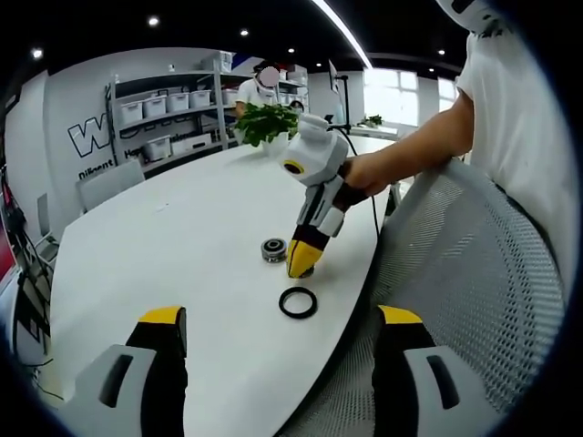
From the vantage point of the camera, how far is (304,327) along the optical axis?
0.20 m

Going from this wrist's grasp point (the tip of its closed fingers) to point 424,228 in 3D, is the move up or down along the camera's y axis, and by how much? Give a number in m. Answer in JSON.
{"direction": "up", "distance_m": 0.050}

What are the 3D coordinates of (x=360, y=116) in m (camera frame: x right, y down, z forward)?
(2.137, -3.116, 4.759)

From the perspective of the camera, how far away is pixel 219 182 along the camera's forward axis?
66.8 centimetres

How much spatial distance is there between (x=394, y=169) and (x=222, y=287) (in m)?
0.30

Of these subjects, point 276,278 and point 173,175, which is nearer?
point 276,278

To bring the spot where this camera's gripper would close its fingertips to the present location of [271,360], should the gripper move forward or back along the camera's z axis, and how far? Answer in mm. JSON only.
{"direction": "forward", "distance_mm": 48}

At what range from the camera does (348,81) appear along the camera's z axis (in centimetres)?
442.3

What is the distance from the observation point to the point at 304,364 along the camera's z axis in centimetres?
15.8

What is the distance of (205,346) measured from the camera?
0.572 ft

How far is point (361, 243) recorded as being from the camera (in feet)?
1.06

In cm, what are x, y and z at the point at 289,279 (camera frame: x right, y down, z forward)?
(0.2, 8.2, 26.5)

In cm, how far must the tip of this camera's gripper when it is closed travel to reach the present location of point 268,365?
10.2

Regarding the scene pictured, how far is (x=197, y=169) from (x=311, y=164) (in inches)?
34.52

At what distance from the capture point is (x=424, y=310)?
0.13 metres

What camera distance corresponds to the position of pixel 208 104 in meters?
2.04

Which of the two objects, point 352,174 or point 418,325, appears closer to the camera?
point 418,325

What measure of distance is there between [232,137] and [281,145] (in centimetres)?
209.7

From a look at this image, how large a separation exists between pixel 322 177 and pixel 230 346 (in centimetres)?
22.6

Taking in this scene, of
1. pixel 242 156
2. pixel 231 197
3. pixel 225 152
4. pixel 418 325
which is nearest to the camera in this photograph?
pixel 418 325

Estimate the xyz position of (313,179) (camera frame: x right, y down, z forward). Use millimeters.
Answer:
(34, -55, 245)

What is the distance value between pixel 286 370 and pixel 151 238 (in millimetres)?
399

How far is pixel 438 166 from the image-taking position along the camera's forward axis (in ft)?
0.82

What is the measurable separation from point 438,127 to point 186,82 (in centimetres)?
306.6

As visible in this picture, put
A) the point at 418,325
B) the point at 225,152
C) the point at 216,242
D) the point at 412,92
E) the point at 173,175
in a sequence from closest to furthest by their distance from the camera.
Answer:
the point at 418,325 < the point at 216,242 < the point at 173,175 < the point at 225,152 < the point at 412,92

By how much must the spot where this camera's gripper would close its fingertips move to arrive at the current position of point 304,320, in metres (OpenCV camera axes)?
(0.017, 0.058, 0.091)

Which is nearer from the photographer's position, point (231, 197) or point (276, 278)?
point (276, 278)
